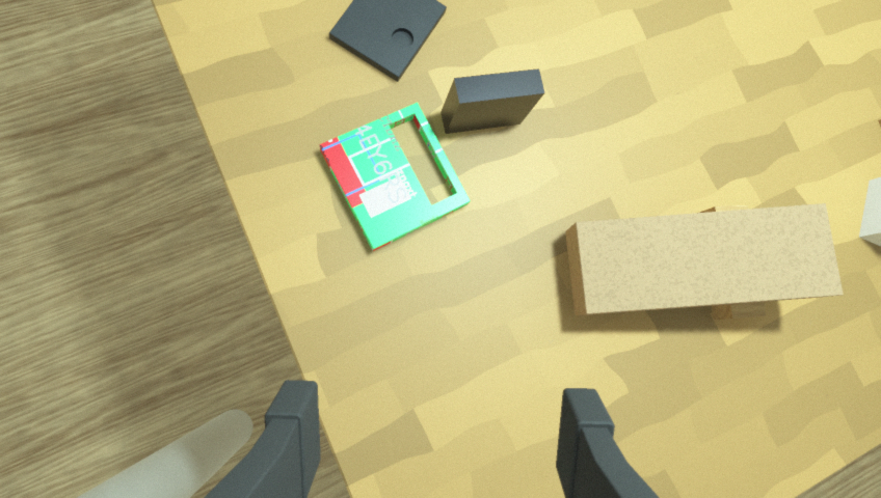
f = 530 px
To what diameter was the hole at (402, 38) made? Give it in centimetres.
about 2.0 centimetres
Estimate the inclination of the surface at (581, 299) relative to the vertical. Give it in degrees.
about 9°
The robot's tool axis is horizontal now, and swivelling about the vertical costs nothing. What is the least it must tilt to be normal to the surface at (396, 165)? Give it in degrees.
about 90°
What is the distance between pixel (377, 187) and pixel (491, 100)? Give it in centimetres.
about 12.0 centimetres
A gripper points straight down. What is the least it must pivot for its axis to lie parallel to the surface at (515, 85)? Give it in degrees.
about 90°
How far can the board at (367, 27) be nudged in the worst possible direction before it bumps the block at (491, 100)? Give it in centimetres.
about 4.8 centimetres
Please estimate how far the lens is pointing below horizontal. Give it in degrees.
about 76°
